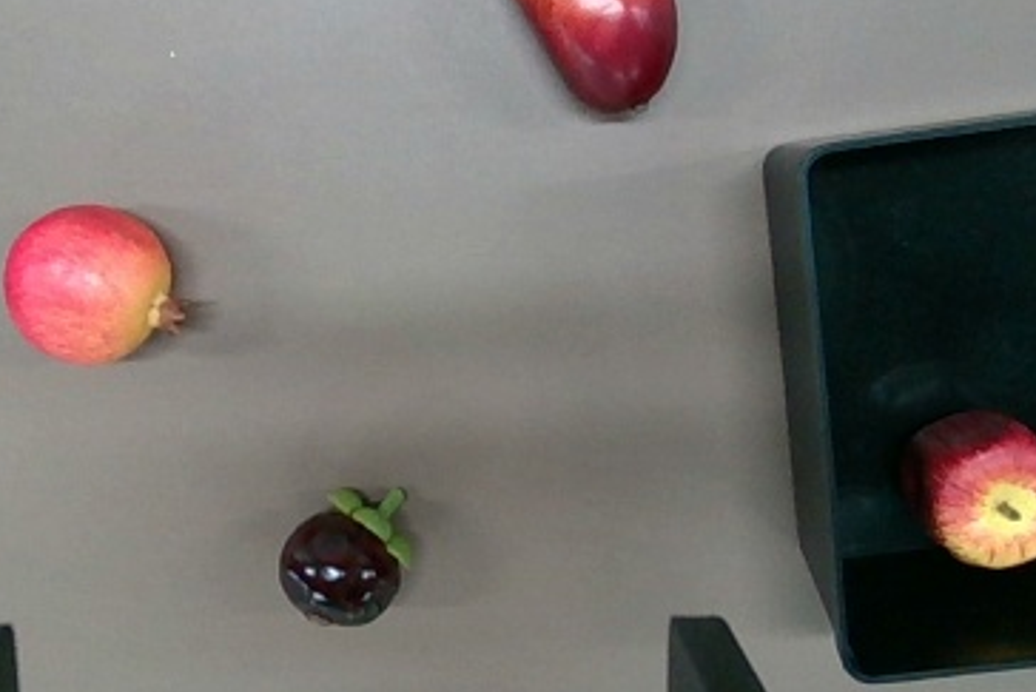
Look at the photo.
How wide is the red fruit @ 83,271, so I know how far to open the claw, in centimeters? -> 7.6cm
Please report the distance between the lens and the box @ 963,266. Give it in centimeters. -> 54.9cm
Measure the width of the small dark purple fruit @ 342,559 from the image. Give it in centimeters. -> 6.4cm
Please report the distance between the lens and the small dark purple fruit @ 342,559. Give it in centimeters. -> 53.6cm
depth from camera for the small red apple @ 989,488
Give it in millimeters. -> 503mm
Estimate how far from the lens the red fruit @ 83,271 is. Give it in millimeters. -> 511mm
